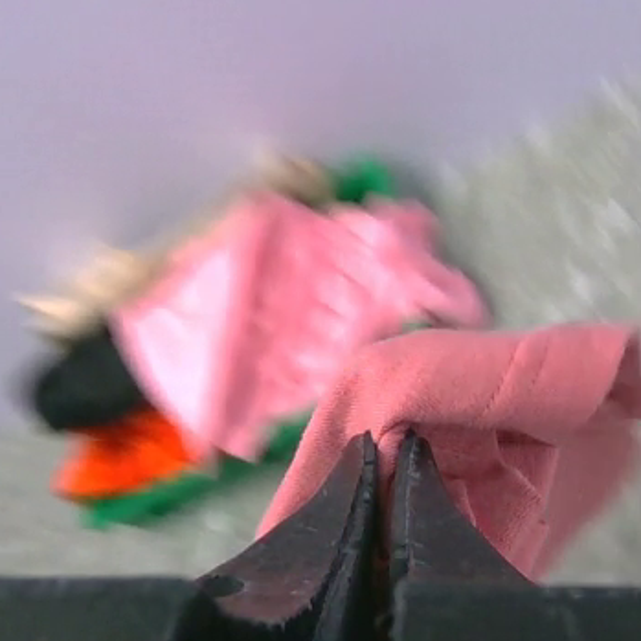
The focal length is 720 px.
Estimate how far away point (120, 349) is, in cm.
63.2
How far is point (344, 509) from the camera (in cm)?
10.1
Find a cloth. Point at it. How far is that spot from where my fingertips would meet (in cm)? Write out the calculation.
Where the fingertips would meet: pixel (391, 453), depth: about 14.9 cm
Cloth: pixel (258, 316), depth: about 59.4 cm
Forward = object depth - fingertip depth = 59.4 - 14.9 = 44.5 cm
Right of the fingertips: about -12.5 cm
Down from the fingertips: about -5.7 cm
Straight-line distance = sqrt(forward^2 + right^2 + down^2) = sqrt(44.5^2 + (-12.5)^2 + (-5.7)^2) = 46.6 cm
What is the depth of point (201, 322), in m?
0.59
